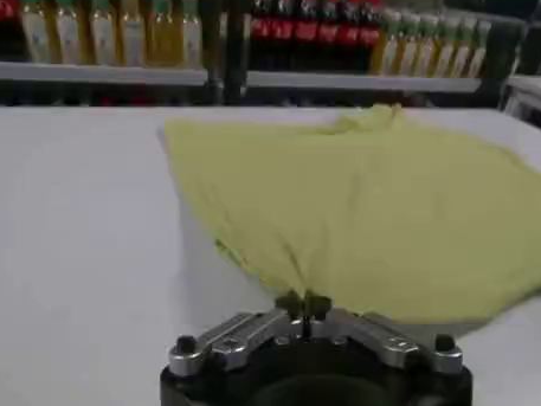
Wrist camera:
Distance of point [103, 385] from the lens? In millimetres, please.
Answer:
215 millimeters
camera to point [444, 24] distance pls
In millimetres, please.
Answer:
1273 millimeters
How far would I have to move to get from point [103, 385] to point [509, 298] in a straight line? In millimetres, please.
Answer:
301 millimeters
